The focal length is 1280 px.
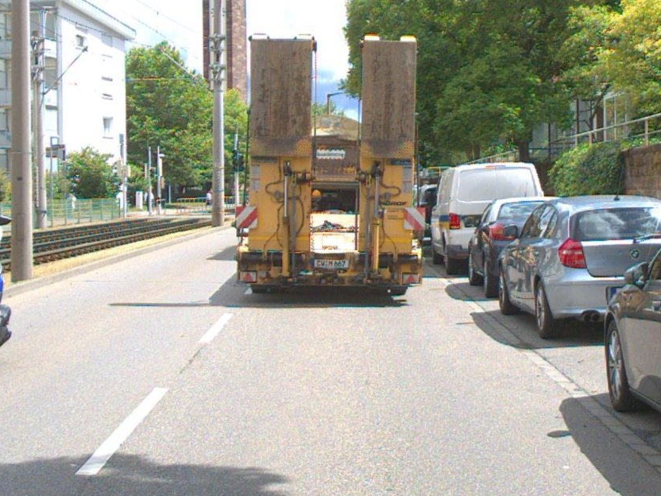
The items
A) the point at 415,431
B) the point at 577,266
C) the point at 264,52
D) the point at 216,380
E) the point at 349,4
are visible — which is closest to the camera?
the point at 415,431

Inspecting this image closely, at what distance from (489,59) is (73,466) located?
72.0ft

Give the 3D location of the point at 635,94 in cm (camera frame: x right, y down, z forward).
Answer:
(504, -242, 2102)

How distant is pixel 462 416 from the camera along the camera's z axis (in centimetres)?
899

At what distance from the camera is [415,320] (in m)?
15.5

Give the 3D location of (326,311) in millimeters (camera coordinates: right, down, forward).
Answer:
(-45, 777, 16381)

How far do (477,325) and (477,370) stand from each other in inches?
146

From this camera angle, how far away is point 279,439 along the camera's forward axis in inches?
317

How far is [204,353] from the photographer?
40.2ft

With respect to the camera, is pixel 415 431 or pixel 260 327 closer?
pixel 415 431

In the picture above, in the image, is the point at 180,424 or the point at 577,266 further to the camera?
the point at 577,266

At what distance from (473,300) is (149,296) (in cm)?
463

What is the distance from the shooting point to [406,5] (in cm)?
3096

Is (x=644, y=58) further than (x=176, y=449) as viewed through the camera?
Yes

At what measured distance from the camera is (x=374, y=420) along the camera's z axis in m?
8.79

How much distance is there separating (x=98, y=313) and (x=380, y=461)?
30.1 feet

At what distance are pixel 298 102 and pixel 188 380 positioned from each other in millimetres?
7070

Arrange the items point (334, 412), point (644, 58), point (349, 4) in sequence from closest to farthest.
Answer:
point (334, 412), point (644, 58), point (349, 4)

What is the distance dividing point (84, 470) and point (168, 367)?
396 centimetres

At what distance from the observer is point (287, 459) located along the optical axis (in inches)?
296

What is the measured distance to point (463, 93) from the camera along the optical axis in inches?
1092

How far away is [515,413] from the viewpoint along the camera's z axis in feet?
29.6

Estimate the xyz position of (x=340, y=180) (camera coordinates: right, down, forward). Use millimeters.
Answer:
(226, -1408, 27990)
